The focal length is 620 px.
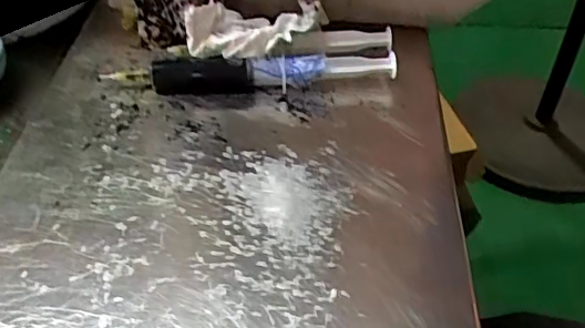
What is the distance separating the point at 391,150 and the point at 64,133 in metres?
0.18

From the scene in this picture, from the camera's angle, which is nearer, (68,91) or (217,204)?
(217,204)

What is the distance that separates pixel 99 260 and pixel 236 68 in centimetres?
14.5

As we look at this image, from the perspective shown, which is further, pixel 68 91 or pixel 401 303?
pixel 68 91

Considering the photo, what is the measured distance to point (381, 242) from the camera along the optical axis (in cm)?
28.8

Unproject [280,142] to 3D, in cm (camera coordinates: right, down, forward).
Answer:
(-0.6, -1.2, 33.8)

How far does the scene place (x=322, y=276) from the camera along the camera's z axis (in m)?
0.28

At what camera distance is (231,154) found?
333 millimetres

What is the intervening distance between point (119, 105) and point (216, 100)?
57mm

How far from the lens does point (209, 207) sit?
30.4 cm

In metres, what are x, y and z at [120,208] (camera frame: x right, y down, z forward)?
(-0.085, 0.022, 0.303)

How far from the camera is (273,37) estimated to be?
369mm

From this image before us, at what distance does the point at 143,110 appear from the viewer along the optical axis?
0.36 m

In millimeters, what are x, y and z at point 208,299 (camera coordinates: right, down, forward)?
(-36, 59, 268)

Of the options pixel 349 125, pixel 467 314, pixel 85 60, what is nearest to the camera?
pixel 467 314

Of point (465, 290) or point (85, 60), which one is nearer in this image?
point (465, 290)

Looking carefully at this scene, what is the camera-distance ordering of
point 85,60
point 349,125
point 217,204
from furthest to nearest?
point 85,60, point 349,125, point 217,204

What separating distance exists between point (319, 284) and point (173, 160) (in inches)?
4.30

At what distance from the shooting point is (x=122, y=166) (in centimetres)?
32.5

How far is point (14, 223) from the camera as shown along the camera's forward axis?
294mm

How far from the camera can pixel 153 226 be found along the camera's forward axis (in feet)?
0.96

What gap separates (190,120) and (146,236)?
0.286ft

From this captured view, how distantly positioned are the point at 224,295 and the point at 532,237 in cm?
114.4
